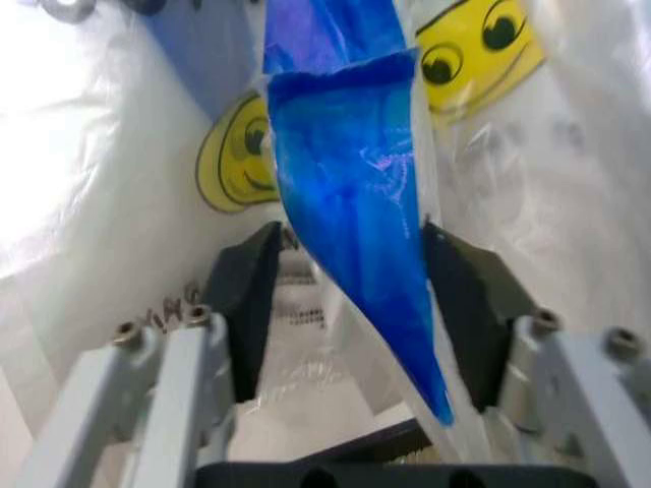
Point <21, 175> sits 0.147 m from the camera.
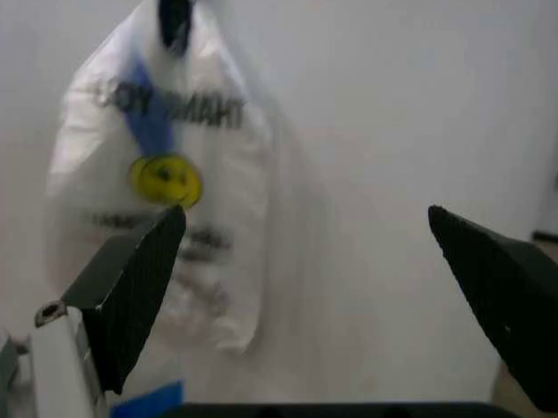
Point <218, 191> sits 0.417 m from the camera.
